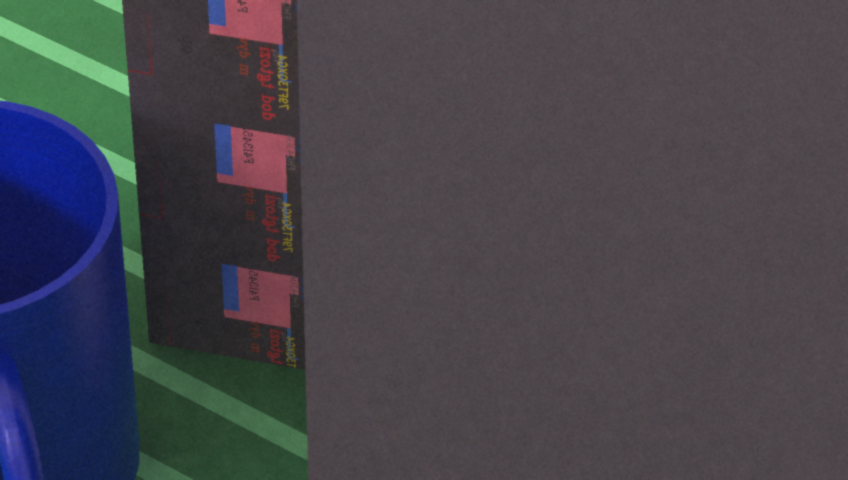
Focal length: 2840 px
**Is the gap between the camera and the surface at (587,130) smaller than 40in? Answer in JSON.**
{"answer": true}

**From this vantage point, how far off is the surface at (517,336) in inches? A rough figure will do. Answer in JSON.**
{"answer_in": 21}

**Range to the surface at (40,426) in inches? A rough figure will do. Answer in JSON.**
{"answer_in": 30}

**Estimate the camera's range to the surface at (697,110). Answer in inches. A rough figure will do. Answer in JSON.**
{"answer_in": 18}

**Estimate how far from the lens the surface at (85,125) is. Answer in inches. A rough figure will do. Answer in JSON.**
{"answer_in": 36}

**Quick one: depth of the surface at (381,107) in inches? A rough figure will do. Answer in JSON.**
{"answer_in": 21}

